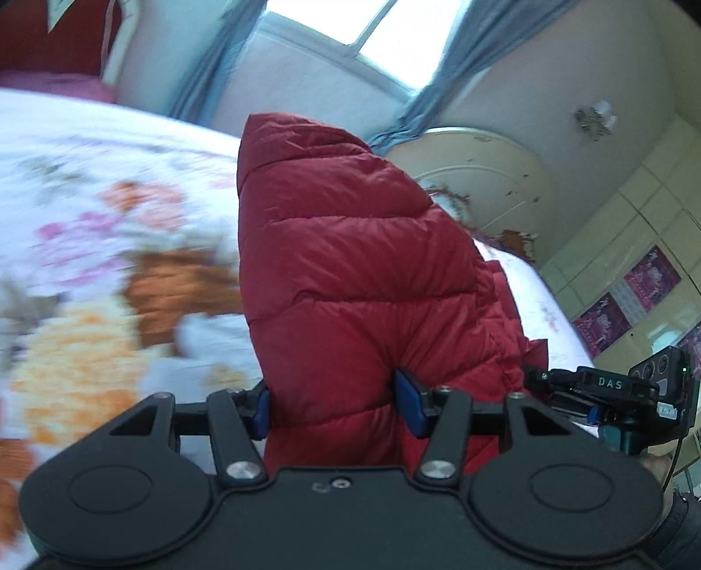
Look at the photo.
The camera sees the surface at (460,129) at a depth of 58 inches.
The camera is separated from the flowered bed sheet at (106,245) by 9 inches.
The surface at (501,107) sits 57 inches from the camera.
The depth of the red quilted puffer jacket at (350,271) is 6 inches.
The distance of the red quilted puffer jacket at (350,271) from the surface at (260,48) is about 52 inches.
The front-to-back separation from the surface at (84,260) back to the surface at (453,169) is 56 inches.
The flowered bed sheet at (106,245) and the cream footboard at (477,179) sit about 73 inches from each other.
